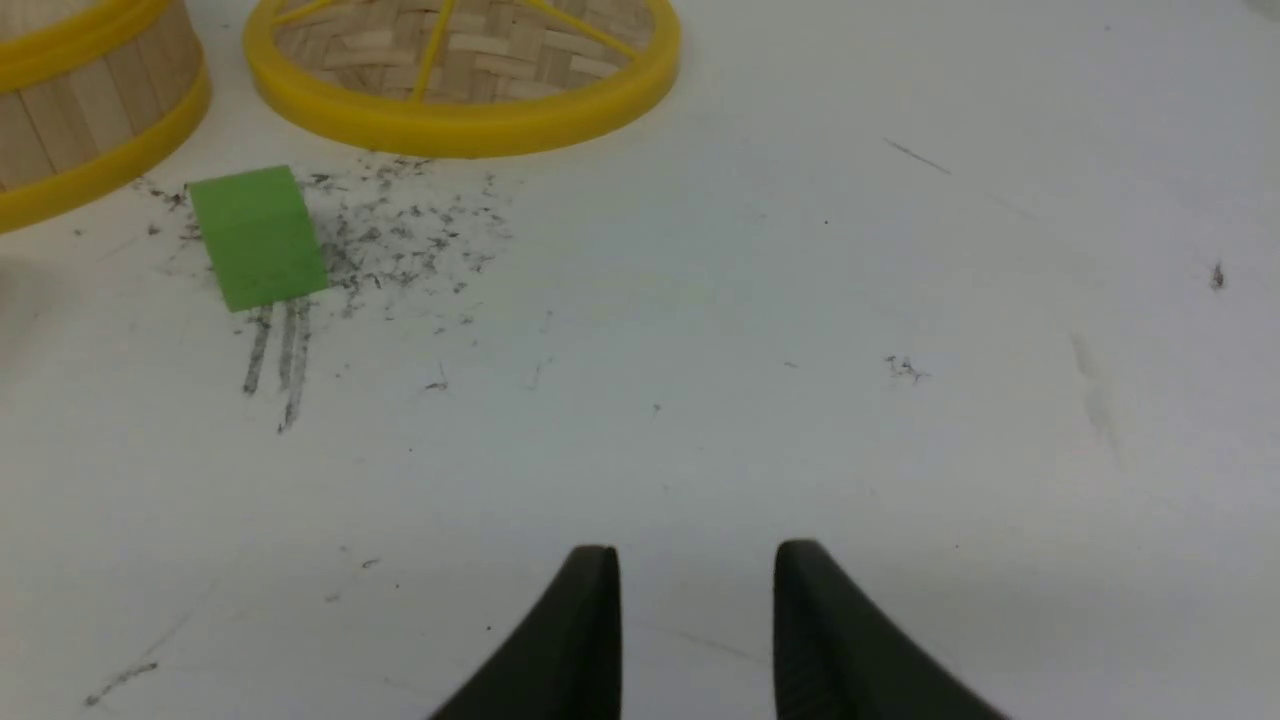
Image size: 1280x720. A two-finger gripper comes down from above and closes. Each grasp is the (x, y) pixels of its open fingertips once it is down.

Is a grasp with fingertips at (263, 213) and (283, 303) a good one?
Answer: Yes

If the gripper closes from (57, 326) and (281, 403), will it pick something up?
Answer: No

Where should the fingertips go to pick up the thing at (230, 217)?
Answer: [[182, 277], [345, 240]]

